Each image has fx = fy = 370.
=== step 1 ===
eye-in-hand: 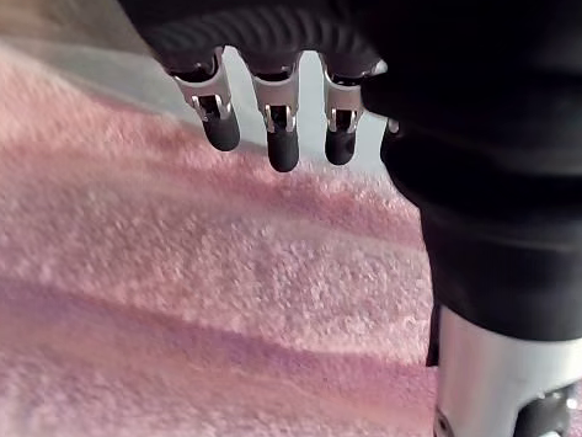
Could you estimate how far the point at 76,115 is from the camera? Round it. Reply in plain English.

19 centimetres from the camera.

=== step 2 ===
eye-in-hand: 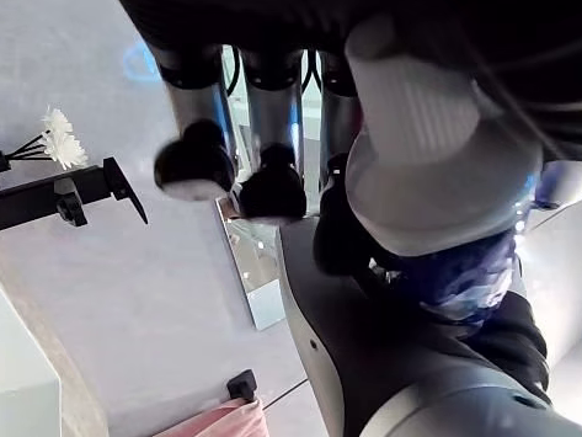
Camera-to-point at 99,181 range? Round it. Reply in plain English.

51 centimetres or so.

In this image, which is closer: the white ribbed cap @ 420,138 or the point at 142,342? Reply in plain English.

The white ribbed cap @ 420,138.

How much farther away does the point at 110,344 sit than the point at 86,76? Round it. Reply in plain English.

The point at 110,344 is farther by 14 centimetres.

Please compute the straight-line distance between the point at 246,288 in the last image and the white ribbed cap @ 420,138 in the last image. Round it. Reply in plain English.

Around 73 centimetres, point to point.

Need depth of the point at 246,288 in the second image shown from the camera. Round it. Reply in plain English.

I'd estimate 77 centimetres.

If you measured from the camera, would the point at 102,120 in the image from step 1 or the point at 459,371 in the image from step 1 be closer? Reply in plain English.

The point at 459,371 in the image from step 1 is in front.

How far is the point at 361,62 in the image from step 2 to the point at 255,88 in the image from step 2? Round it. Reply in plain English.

~6 centimetres

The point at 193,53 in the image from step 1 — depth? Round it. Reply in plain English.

About 10 centimetres.

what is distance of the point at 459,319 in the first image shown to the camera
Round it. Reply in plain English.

Approximately 7 centimetres.

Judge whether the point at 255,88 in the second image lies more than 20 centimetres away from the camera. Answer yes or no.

no

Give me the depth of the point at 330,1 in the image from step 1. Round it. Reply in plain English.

Its depth is about 7 centimetres.

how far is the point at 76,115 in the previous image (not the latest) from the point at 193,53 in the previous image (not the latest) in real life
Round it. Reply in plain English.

My estimate is 11 centimetres.

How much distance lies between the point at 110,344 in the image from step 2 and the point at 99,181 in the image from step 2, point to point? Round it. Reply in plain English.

Somewhere around 30 centimetres.

